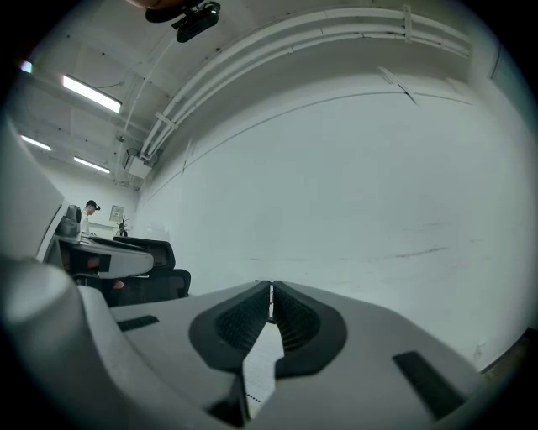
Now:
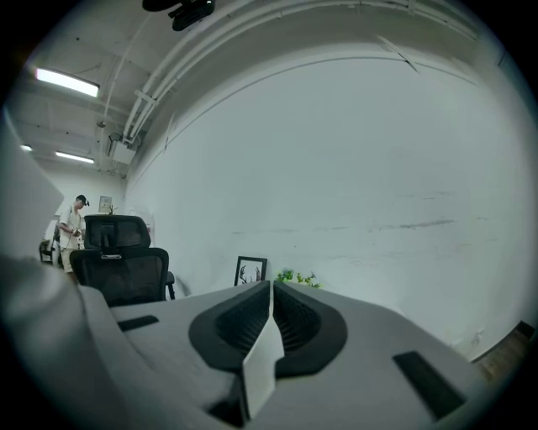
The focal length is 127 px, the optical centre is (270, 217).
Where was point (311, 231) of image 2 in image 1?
[320, 261]
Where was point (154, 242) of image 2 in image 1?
hidden
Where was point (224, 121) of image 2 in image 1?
[242, 155]
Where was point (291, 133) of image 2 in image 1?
[303, 174]
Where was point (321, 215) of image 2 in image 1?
[329, 248]
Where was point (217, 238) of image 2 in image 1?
[235, 263]
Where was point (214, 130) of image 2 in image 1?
[233, 162]
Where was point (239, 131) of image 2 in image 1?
[257, 167]
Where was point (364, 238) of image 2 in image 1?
[364, 267]
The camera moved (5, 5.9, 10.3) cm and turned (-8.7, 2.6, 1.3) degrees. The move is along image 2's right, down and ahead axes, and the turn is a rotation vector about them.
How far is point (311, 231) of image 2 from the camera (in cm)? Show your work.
Same point in image 1: (320, 261)
Lens distortion: small
With the camera's turn undone = (320, 261) rotated by (8.7, -2.6, -1.3) degrees = (312, 239)
Shift in y = 239 - 231 = 8 px, too small to triangulate
Depth ≈ 47.8 cm
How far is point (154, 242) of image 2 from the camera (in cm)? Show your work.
Same point in image 1: hidden, so can't triangulate
Depth ≈ 118.9 cm
